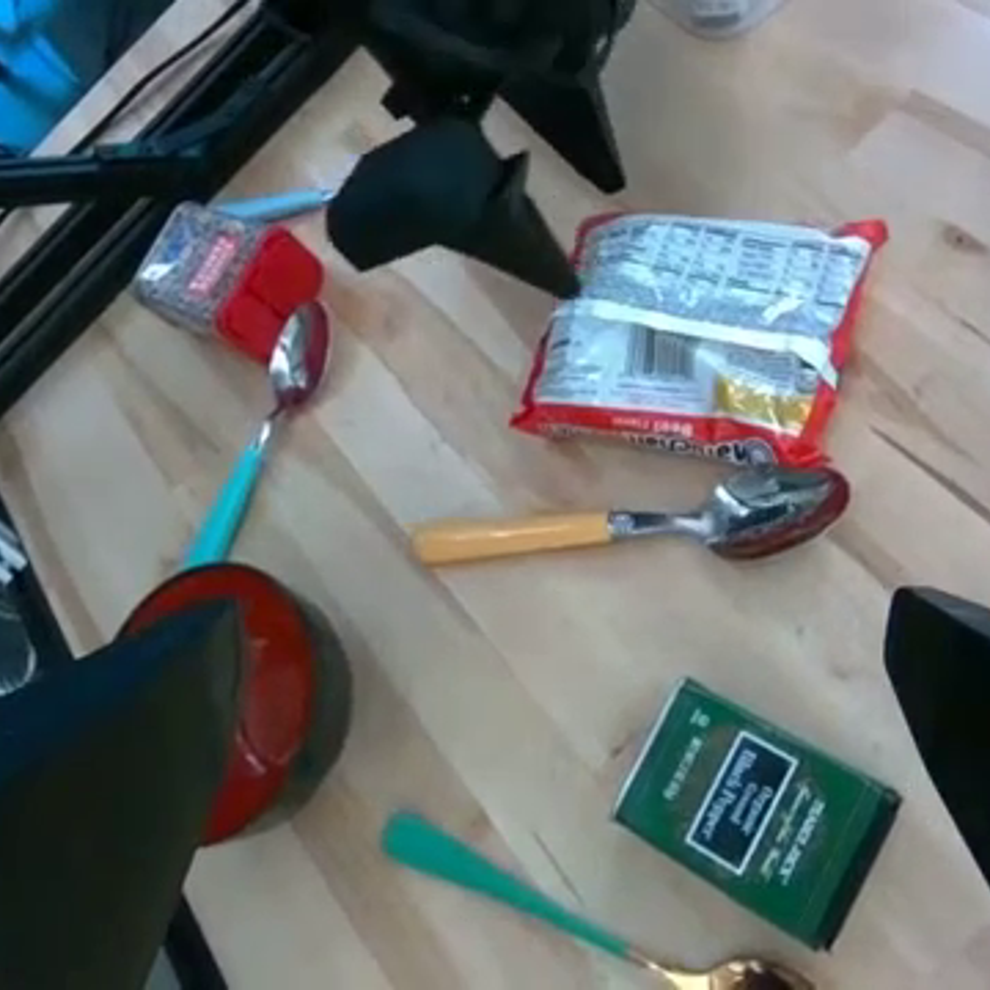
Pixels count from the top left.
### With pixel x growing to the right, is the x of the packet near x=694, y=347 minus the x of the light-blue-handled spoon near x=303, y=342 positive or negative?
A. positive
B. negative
A

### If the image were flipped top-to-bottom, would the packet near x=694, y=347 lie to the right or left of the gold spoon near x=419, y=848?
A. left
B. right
B

